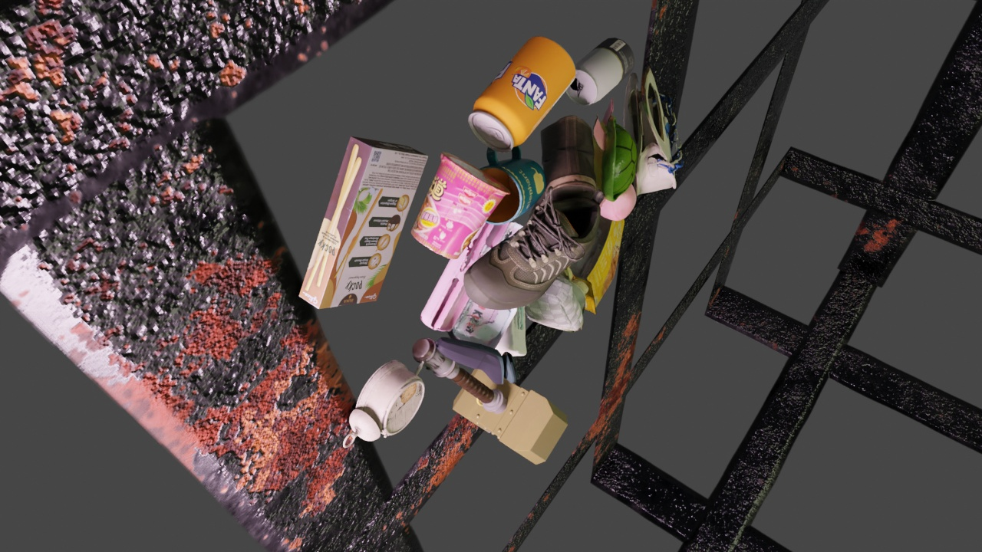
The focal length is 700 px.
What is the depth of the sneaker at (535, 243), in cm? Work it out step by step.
Edge pixels: (595, 190), (482, 306)
Actual size parallel to the image plane ≈ 22.2 cm
Size in pixels = √((595 - 482)² + (306 - 190)²) = 162 px
Distance = focal length · actual size / size in pixels = 700 · 22.2 / 162 = 95.9 cm
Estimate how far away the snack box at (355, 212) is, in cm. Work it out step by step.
Edge pixels: (388, 143), (333, 307)
Actual size parallel to the image plane ≈ 19.4 cm
Size in pixels = √((388 - 333)² + (307 - 143)²) = 173 px
Distance = focal length · actual size / size in pixels = 700 · 19.4 / 173 = 78.5 cm
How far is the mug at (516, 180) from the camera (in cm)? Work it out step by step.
Edge pixels: (513, 148), (513, 221)
Actual size parallel to the image plane ≈ 10.2 cm
Size in pixels = 221 - 148 = 73 px
Distance = focal length · actual size / size in pixels = 700 · 10.2 / 73 = 97.8 cm
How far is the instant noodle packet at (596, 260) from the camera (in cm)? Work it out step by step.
Edge pixels: (624, 223), (582, 305)
Actual size parallel to the image plane ≈ 19.1 cm
Size in pixels = √((624 - 582)² + (305 - 223)²) = 92 px
Distance = focal length · actual size / size in pixels = 700 · 19.1 / 92 = 145.3 cm
